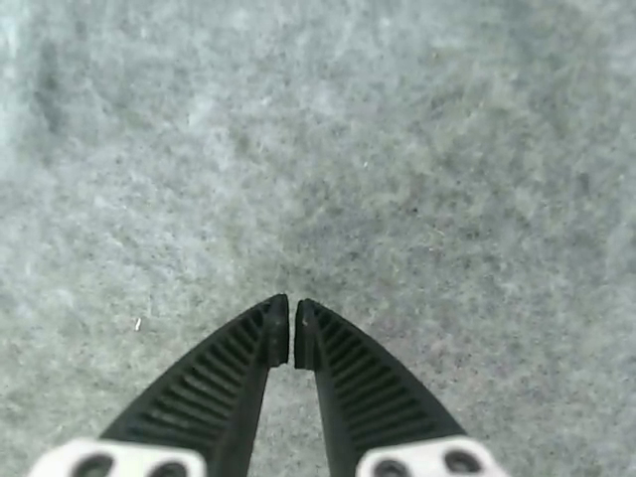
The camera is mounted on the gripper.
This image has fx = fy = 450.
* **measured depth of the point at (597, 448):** 0.15 m
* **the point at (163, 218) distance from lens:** 0.13 m
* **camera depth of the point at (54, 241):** 0.13 m
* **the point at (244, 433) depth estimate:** 0.09 m
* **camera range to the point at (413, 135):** 0.12 m
